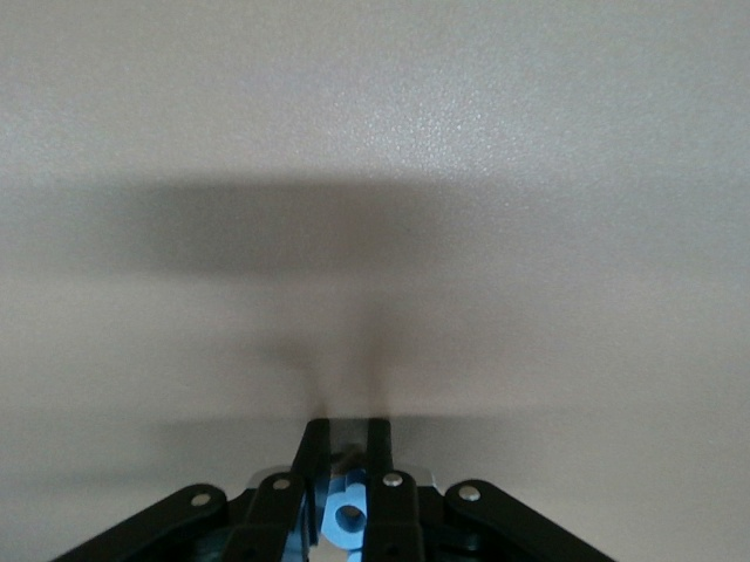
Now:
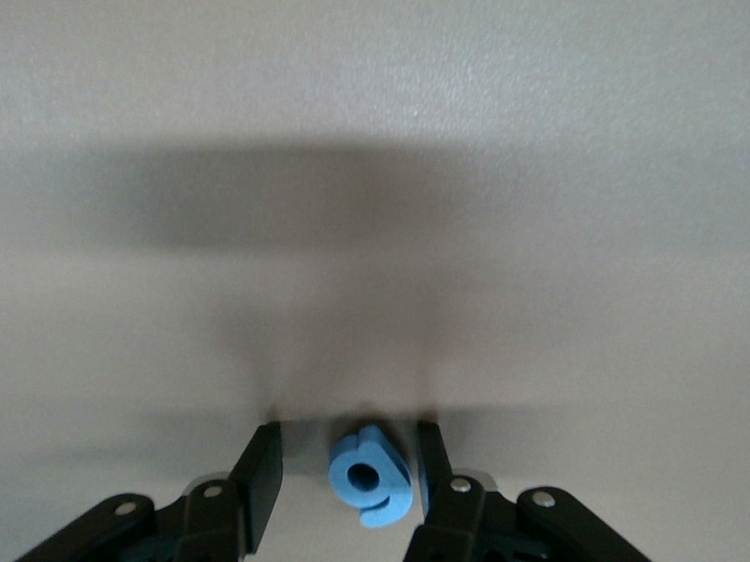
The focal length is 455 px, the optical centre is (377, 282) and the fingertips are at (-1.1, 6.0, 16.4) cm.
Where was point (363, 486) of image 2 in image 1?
[350, 527]
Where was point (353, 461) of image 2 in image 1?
[342, 503]
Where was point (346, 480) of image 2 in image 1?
[334, 522]
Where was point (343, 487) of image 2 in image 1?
[331, 529]
